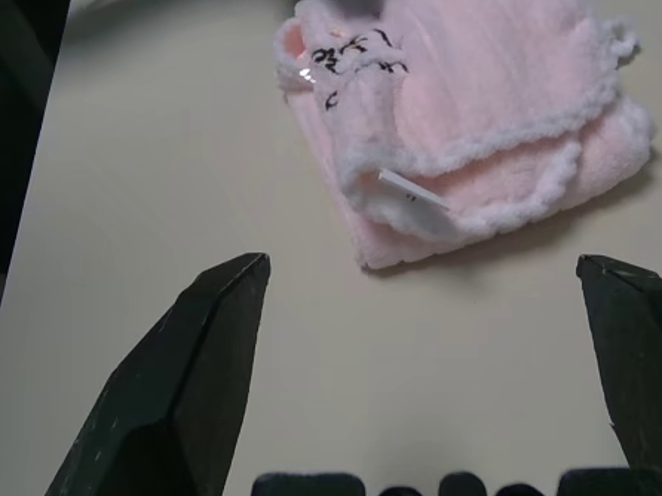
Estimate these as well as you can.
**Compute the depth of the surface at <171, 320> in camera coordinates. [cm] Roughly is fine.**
Roughly 10 cm from the viewpoint.

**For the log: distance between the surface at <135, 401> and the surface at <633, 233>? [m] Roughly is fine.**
Best guess: 0.20 m.

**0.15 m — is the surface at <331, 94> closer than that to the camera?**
nope

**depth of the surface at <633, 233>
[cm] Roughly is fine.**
I'd say 22 cm.

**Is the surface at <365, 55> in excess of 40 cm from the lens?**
nope

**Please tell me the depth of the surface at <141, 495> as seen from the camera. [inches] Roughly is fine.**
Around 3 in.

